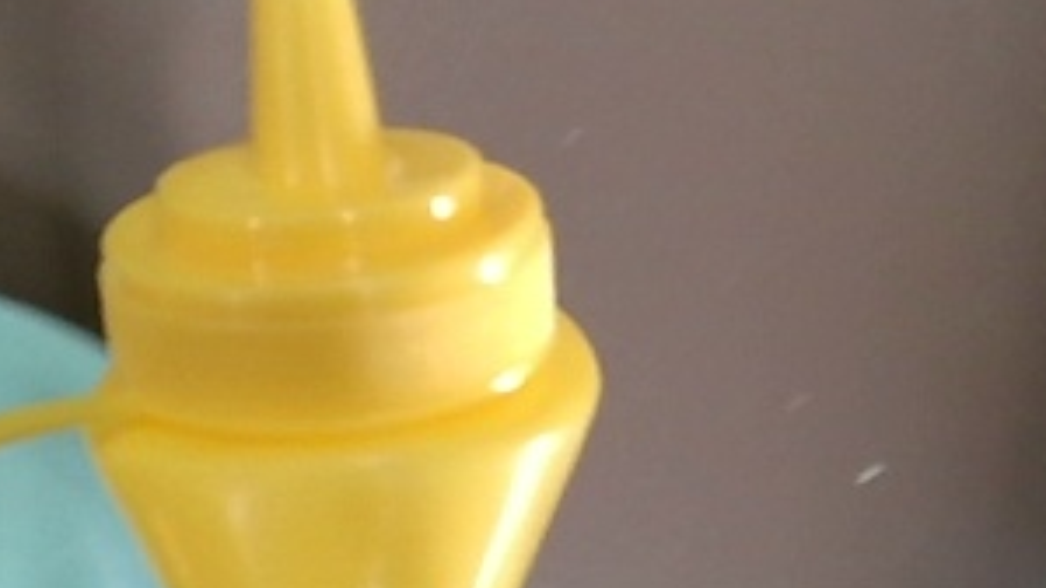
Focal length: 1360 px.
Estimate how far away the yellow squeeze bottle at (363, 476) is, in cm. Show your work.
Physical span ≈ 3.9 cm
Edges: (148, 552), (597, 394)
Span in pixels = sqrt((597 - 148)^2 + (552 - 394)^2) = 476 px
Distance from the camera = focal length * physical span / span in pixels = 1360 * 3.9 / 476 = 11.1 cm
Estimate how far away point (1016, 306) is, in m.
0.38
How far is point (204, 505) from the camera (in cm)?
10.6
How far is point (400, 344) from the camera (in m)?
0.10
